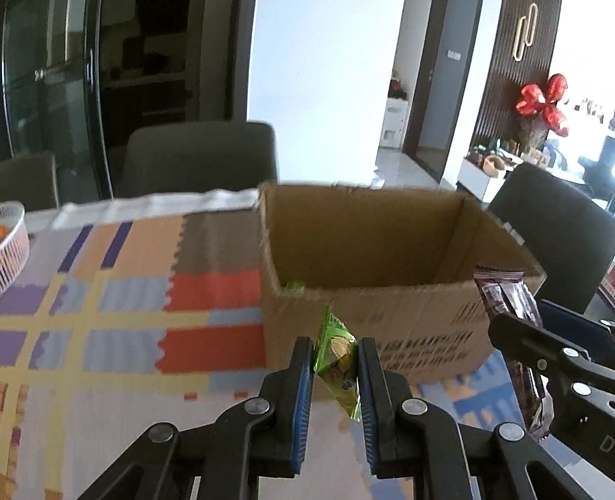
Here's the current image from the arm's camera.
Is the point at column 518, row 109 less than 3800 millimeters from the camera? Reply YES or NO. YES
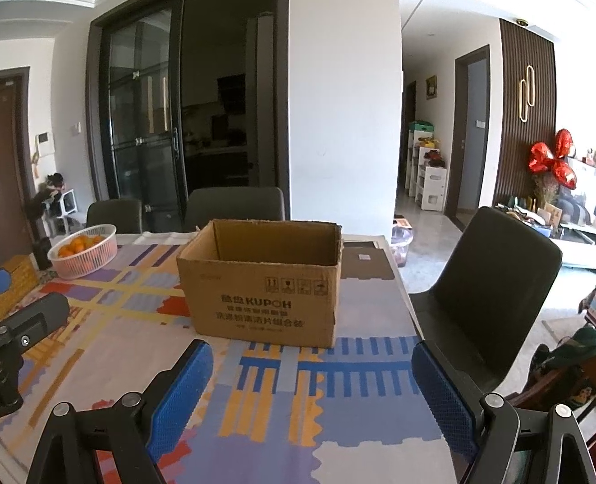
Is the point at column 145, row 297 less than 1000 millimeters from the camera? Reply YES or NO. YES
